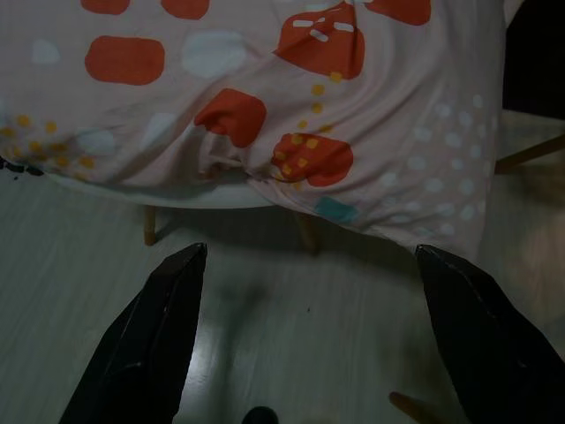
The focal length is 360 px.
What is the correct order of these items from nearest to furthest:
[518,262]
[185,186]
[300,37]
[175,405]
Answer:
[175,405], [300,37], [185,186], [518,262]

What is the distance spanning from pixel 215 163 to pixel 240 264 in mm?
467

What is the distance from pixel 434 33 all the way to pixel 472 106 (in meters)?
0.07

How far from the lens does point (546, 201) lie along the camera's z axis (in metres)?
0.87

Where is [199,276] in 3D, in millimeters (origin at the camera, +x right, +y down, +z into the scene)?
(-24, 20, 106)

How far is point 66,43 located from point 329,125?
264 mm

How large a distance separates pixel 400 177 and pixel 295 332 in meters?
0.50

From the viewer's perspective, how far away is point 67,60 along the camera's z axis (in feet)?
1.12

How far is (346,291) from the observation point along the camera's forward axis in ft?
2.52

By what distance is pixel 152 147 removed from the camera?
349mm

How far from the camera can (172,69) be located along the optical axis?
0.33m

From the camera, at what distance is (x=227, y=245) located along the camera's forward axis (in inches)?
32.28

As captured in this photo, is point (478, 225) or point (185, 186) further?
point (185, 186)

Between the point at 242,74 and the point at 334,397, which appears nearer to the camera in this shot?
the point at 242,74

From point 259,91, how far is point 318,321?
0.55 m

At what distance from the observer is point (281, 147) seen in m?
0.33

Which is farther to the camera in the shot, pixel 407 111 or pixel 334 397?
pixel 334 397

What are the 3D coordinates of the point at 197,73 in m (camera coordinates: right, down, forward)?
(-0.077, -0.122, 0.326)

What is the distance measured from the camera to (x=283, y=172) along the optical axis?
34.3 cm

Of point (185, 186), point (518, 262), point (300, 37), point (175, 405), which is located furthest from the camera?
point (518, 262)

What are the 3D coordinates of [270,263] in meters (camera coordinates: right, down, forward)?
(-0.027, 0.123, 0.800)

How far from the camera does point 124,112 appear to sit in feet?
1.12

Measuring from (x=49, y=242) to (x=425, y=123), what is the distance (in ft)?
2.87
